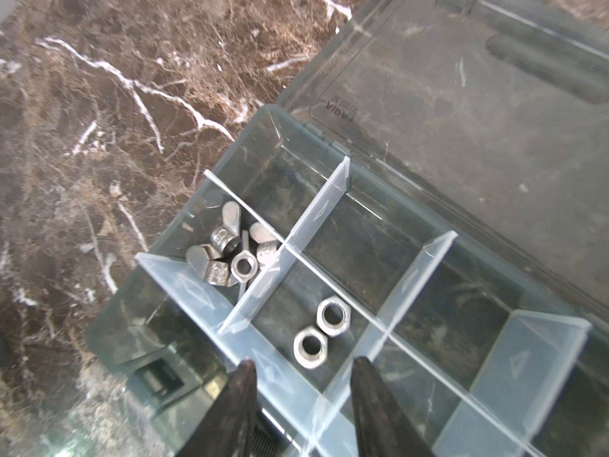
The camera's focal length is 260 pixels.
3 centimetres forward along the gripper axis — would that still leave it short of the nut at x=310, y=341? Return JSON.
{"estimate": true}

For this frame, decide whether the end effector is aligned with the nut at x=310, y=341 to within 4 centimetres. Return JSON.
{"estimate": false}

